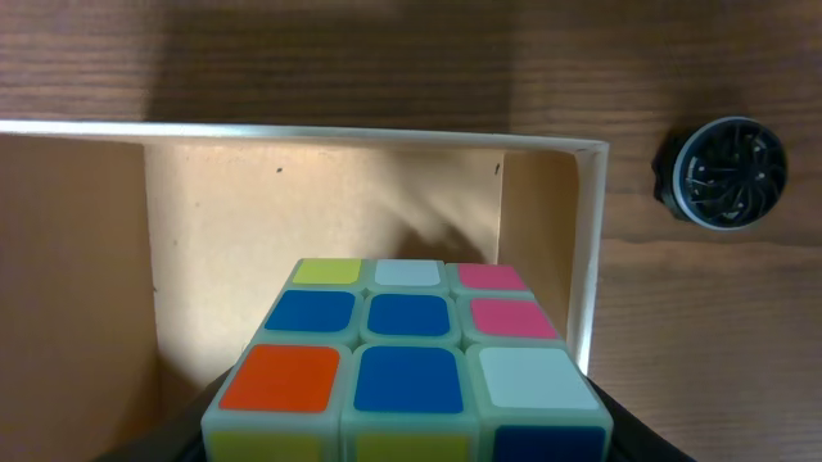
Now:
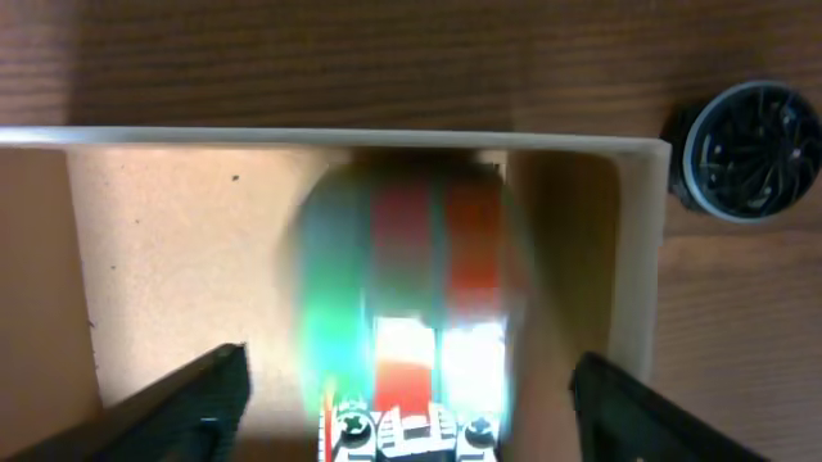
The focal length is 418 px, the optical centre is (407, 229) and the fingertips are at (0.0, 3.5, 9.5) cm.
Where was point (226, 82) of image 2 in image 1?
[280, 90]
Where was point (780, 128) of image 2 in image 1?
[750, 155]
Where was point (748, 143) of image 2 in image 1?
[726, 166]
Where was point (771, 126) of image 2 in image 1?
[744, 153]
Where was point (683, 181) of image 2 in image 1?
[672, 194]
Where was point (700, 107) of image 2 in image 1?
[689, 134]
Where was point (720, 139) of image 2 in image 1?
[703, 161]
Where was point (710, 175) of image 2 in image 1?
[694, 189]
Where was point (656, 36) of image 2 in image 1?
[659, 74]
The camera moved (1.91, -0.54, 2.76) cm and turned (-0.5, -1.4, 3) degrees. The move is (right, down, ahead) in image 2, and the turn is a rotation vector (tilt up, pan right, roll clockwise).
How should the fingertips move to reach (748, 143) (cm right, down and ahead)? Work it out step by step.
Match in image 1: (726, 166)
Lens distortion: small
With the camera's turn undone = (726, 166) rotated by (0.5, 1.4, -3) degrees = (739, 144)
Shift in x = 739 - 748 = -9 px, too small to triangulate
Depth by eye ≈ 15.3 cm
Right of the camera = (x - centre x) · depth / focal length = (748 - 407) · 15.3 / 418 = 12.5 cm
Down from the camera = (y - centre y) · depth / focal length = (143 - 229) · 15.3 / 418 = -3.1 cm
Offset = (right, down, depth) - fingertips = (12.5, -3.1, 15.3) - (0.0, 3.5, 9.5) = (12.5, -6.6, 5.8) cm
Is that point where the fingertips would close? no
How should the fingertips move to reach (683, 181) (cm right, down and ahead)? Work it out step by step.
Match in image 1: (672, 194)
Lens distortion: small
With the camera's turn undone = (672, 194) rotated by (0.5, 1.4, -3) degrees = (684, 175)
Shift in y = 175 - 181 = -6 px, too small to triangulate
Depth by eye ≈ 15.9 cm
Right of the camera = (x - centre x) · depth / focal length = (683 - 407) · 15.9 / 418 = 10.5 cm
Down from the camera = (y - centre y) · depth / focal length = (181 - 229) · 15.9 / 418 = -1.8 cm
Offset = (right, down, depth) - fingertips = (10.5, -1.8, 15.9) - (0.0, 3.5, 9.5) = (10.5, -5.3, 6.4) cm
Is that point where the fingertips would close? no
